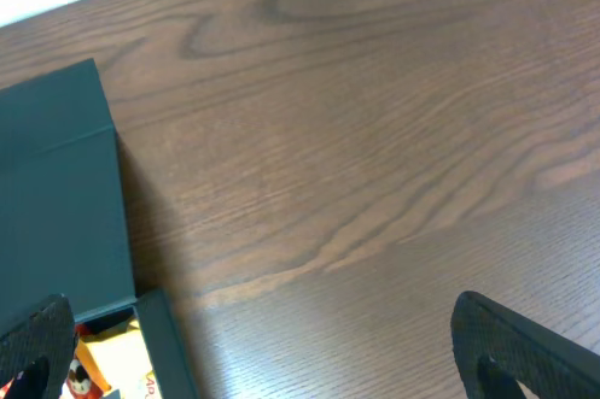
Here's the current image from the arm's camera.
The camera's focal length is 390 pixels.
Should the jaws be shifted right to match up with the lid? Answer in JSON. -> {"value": false}
